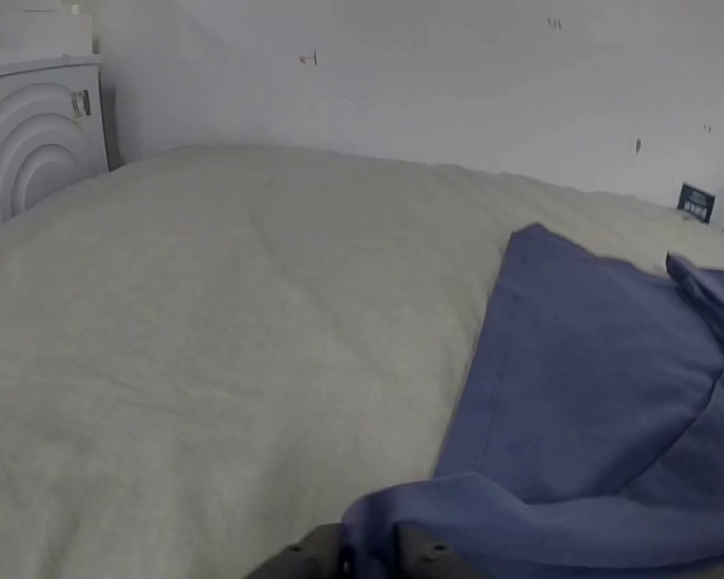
depth order the point at 473,318 vs the point at 385,228 - farther:
the point at 385,228
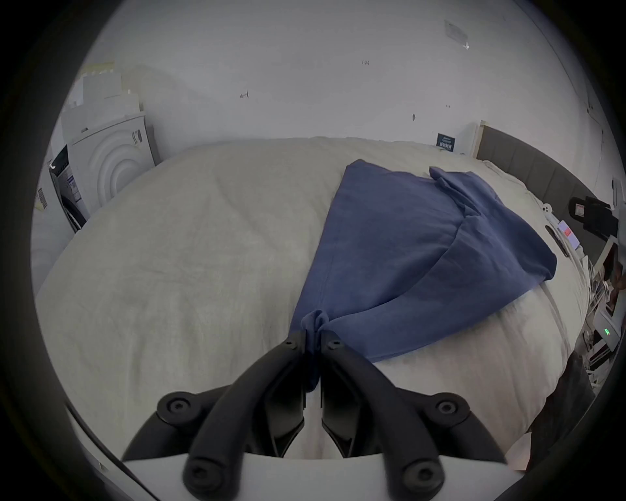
depth order the point at 430,352 vs the point at 162,280 - farther:
the point at 162,280
